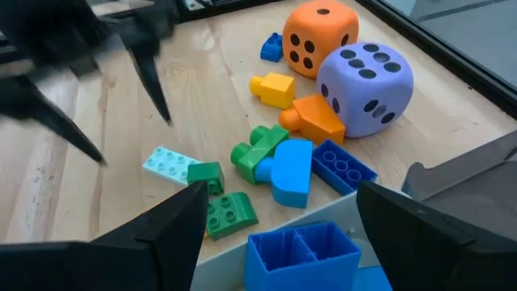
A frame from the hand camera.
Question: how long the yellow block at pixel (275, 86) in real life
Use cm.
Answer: Looks like 6.3 cm.

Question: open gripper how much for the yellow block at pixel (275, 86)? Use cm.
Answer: Roughly 4.3 cm.

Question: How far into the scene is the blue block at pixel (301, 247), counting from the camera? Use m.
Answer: Estimated at 0.158 m.

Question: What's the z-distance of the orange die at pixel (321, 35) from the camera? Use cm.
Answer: 32.6 cm, roughly.

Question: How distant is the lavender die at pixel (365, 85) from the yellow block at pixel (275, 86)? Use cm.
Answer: Straight line: 11.7 cm.

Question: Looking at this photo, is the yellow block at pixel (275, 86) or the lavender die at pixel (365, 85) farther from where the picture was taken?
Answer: It would be the yellow block.

